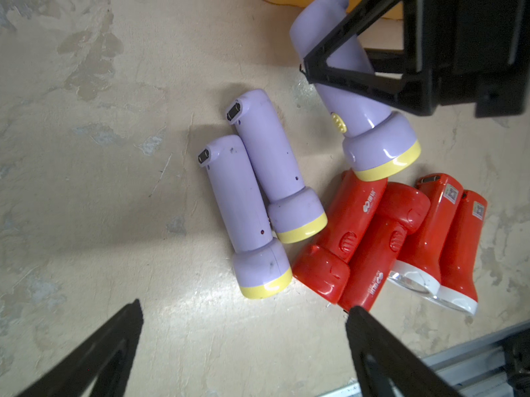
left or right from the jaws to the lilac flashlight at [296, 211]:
Right
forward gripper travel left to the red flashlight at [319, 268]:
0.073 m
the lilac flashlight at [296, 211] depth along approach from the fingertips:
0.087 m
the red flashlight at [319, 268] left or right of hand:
Right
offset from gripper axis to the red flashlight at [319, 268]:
0.059 m to the right, 0.044 m down
